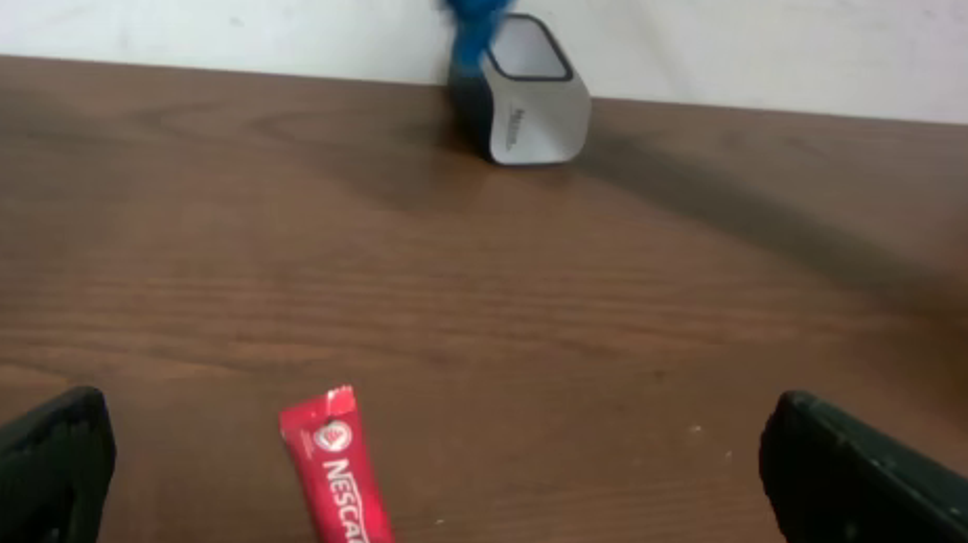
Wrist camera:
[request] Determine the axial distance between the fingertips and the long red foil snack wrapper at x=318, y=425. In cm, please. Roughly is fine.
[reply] The long red foil snack wrapper at x=318, y=425 is 14 centimeters ahead.
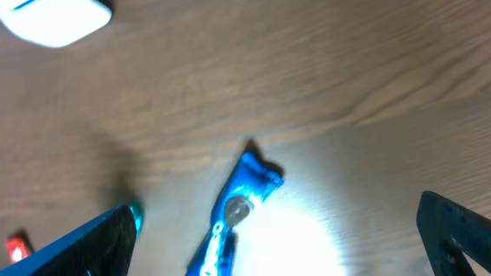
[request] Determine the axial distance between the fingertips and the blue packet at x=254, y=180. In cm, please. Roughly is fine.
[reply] The blue packet at x=254, y=180 is 19 centimeters ahead.
